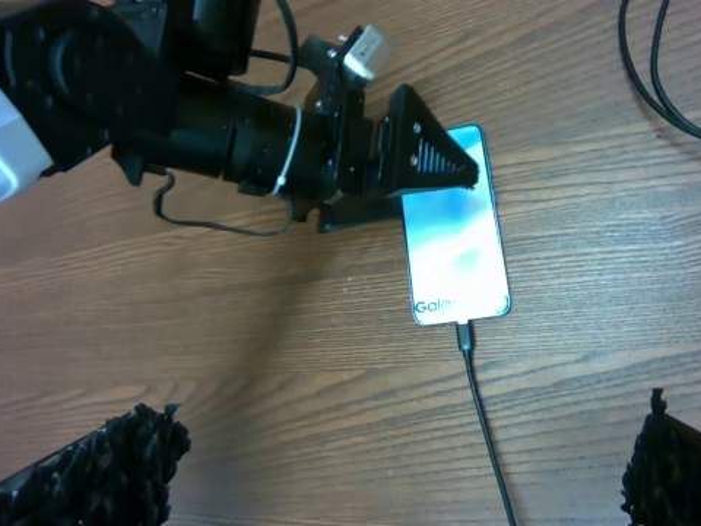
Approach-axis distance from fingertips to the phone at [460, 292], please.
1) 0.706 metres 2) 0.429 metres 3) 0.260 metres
3) 0.260 metres

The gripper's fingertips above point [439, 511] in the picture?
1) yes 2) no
1) yes

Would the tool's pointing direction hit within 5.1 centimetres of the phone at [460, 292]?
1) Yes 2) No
2) No

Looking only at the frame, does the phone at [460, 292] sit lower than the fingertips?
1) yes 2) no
2) no

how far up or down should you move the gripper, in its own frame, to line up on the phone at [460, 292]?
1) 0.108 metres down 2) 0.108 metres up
1) 0.108 metres down

